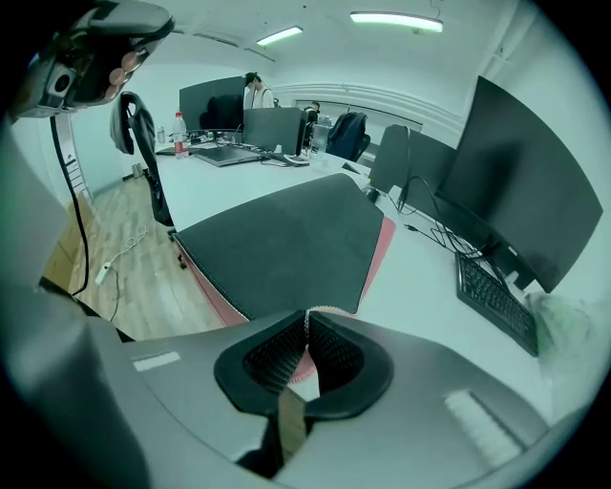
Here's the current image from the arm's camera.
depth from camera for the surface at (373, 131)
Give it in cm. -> 266.3
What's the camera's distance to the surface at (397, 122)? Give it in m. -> 2.258
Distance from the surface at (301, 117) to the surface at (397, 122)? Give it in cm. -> 327.8
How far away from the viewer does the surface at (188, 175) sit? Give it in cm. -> 37.2
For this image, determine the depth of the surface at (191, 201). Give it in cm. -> 26.6
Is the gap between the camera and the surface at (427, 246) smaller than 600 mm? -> Yes.
